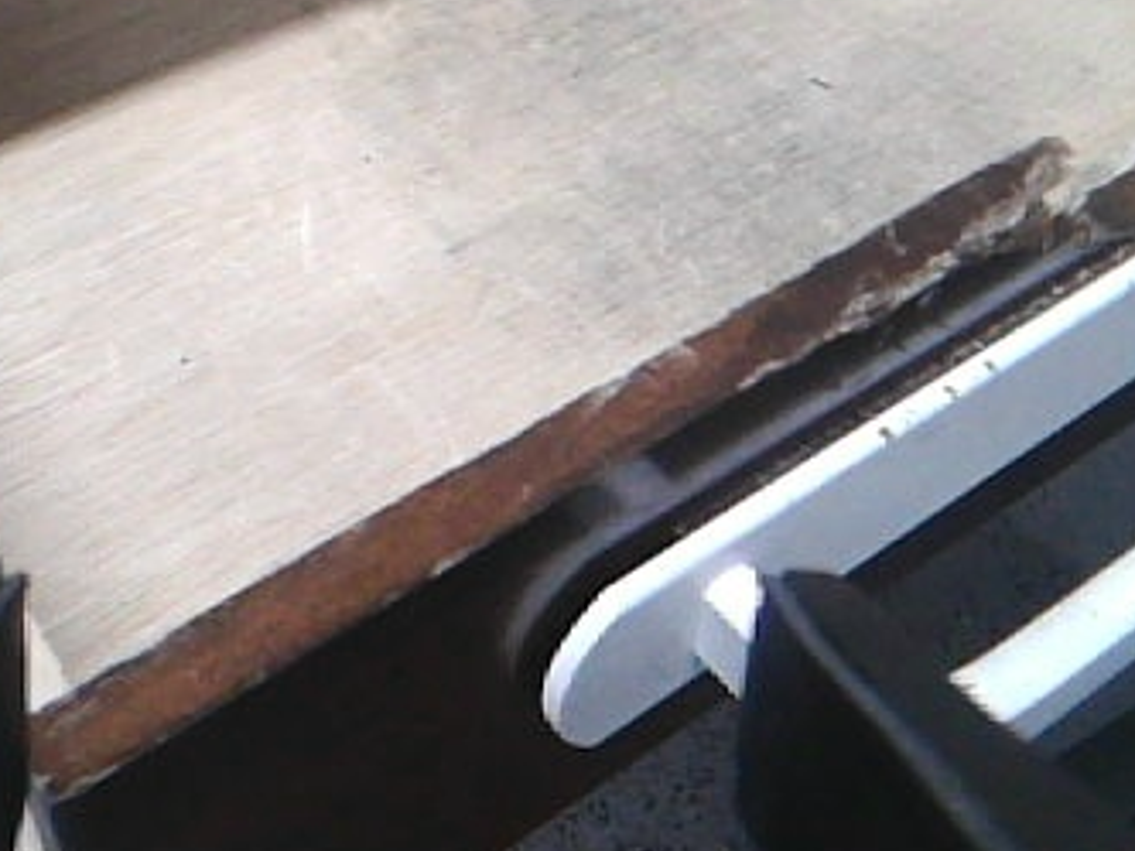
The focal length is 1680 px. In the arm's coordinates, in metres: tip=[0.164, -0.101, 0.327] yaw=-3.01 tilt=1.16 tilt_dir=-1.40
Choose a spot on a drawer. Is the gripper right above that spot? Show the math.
Drawer: at (292, 189)
Spot straight below the gripper: below the image
Error right in the image: about -0.023 m
Error up in the image: about 0.161 m
Image right, in the arm's axes = (cos(yaw), sin(yaw)) = (cos(-3.01), sin(-3.01)) = (-0.991, -0.131)
Image up, in the arm's axes = (-sin(yaw), cos(yaw)) = (0.131, -0.991)
Move = error right * image right + error up * image up = -0.023 * (-0.991, -0.131) + 0.161 * (0.131, -0.991) = (0.044, -0.157) m
Goal = tip + move = (0.164, -0.101) + (0.044, -0.157) = (0.208, -0.258) m
Length of the move = sqrt(0.044^2 + (-0.157)^2) = 0.163 m
Lined up (within 0.02 m)? 0.163 >= 0.02, so no
